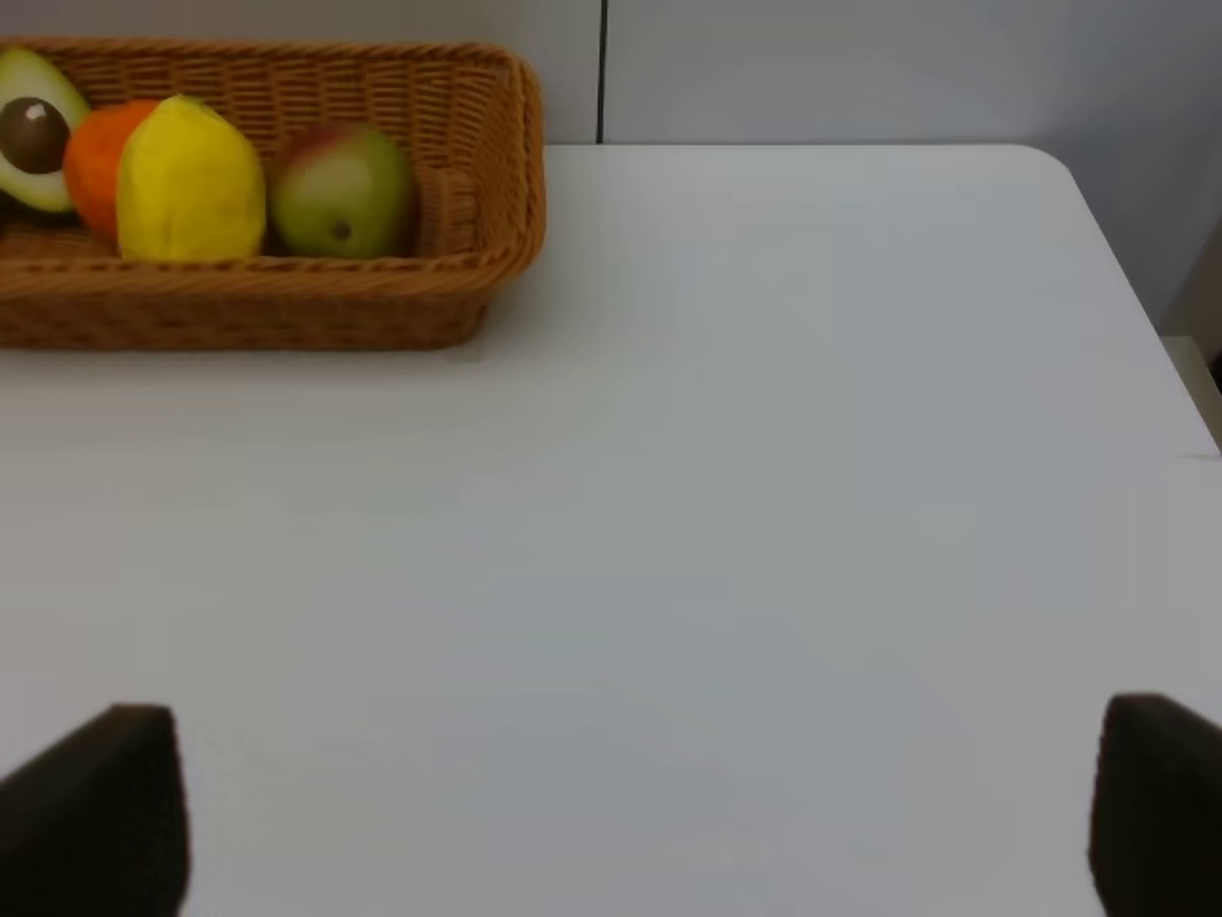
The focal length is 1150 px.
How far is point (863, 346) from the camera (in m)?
0.568
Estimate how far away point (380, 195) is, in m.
0.552
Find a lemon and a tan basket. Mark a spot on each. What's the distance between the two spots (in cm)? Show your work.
Lemon: pixel (188, 199), depth ~ 51.3 cm
Tan basket: pixel (461, 104), depth ~ 63.4 cm
Difference across the image ~ 13.2 cm
Depth difference = 63.4 - 51.3 = 12.1 cm
Total distance = sqrt(difference across the image**2 + depth difference**2) = sqrt(13.2**2 + 12.1**2) = 17.9 cm
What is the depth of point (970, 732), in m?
0.423
